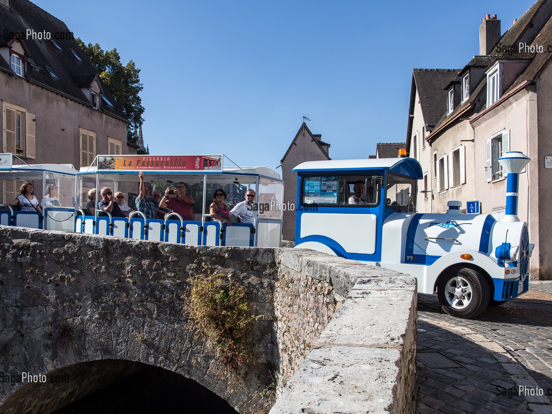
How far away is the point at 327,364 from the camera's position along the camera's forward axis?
7.05 ft

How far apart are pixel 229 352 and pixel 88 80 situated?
21796 millimetres

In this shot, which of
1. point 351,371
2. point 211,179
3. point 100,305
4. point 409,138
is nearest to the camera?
point 351,371

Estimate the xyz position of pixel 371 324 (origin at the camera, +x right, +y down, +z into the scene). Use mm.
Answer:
(526, 645, 2712)

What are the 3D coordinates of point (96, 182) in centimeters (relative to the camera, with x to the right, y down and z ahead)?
(-408, -56, 1130)

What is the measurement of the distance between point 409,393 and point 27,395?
24.6 feet

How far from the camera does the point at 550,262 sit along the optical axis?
40.6ft

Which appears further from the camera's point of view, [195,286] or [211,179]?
[211,179]

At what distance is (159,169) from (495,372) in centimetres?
768

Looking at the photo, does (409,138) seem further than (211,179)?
Yes

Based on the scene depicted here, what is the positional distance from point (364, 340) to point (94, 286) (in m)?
5.51

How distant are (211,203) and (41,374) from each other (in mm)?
4255

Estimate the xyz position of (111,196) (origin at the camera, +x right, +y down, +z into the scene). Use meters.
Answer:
(-3.62, -0.22, 10.94)

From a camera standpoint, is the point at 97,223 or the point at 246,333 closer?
the point at 246,333

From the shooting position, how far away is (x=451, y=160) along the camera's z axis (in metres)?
19.2

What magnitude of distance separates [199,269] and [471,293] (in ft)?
12.6

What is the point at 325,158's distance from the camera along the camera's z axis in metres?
30.3

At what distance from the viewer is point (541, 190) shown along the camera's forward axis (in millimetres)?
12517

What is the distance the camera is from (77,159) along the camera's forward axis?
23606 mm

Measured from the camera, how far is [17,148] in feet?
64.7

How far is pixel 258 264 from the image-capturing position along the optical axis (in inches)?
245

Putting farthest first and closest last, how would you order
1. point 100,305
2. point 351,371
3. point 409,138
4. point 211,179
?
point 409,138 > point 211,179 > point 100,305 > point 351,371

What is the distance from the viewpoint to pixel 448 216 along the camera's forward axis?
7.65 m
